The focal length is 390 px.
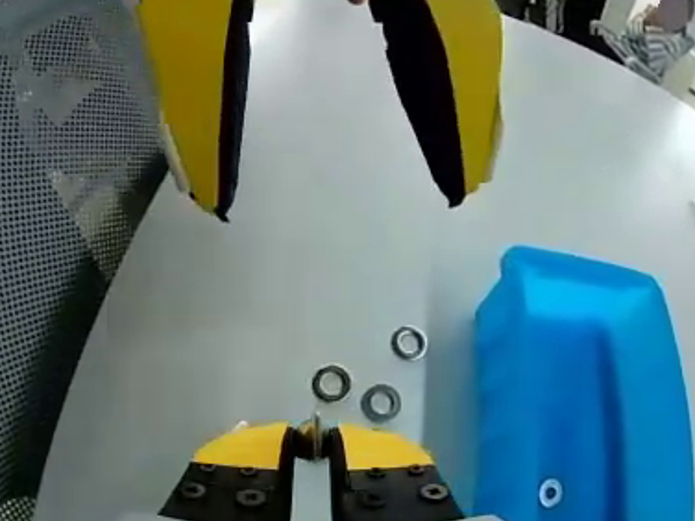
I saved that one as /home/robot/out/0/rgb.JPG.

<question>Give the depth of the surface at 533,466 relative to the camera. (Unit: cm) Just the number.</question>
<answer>12.5</answer>
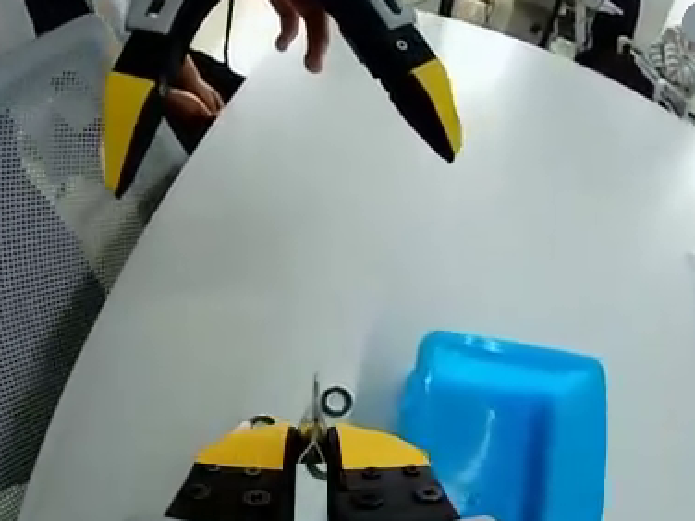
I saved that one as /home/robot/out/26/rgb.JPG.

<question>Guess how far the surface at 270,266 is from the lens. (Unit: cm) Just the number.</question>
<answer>26.9</answer>
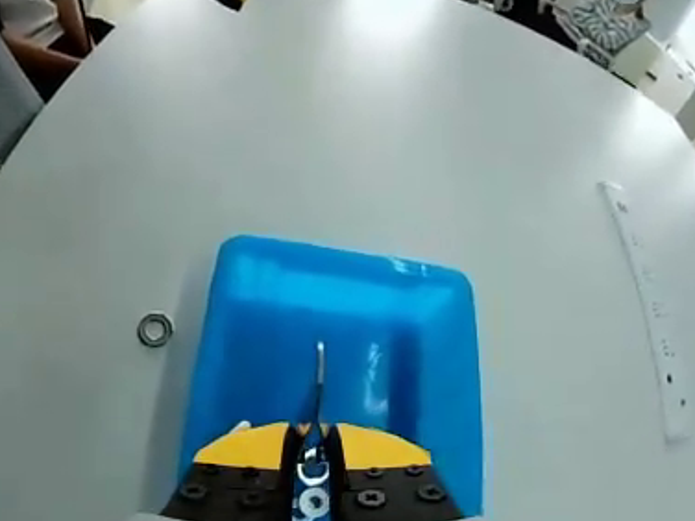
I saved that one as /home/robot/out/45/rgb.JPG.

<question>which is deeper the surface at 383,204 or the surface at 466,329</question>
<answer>surface at 383,204</answer>
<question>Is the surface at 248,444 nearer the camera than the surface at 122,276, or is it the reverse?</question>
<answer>surface at 248,444</answer>
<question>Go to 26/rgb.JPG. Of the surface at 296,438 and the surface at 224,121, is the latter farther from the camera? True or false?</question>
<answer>True</answer>
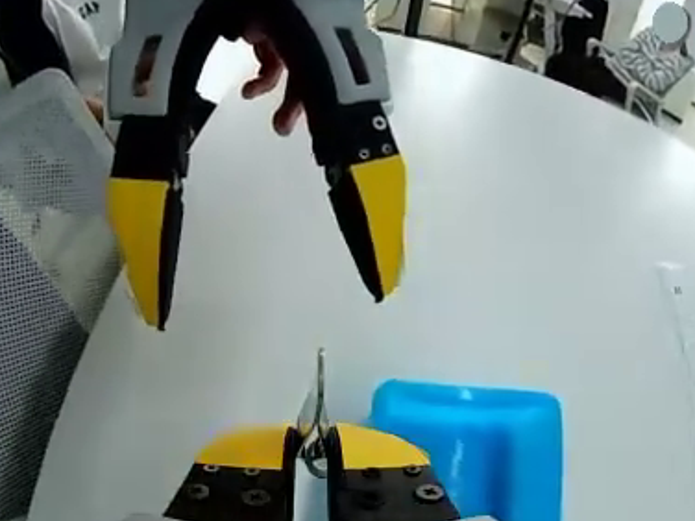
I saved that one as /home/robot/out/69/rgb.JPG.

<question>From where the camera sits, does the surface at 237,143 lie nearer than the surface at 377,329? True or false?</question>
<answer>False</answer>
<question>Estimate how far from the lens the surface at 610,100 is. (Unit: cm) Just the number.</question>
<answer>162.3</answer>
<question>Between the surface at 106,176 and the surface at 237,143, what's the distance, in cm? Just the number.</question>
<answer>15.1</answer>
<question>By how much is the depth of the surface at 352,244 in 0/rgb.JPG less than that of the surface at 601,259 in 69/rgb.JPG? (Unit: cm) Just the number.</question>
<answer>13.1</answer>
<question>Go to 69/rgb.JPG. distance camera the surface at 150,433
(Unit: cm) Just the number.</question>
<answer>21.2</answer>
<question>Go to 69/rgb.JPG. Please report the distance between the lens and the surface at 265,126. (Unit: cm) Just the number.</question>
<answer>41.1</answer>
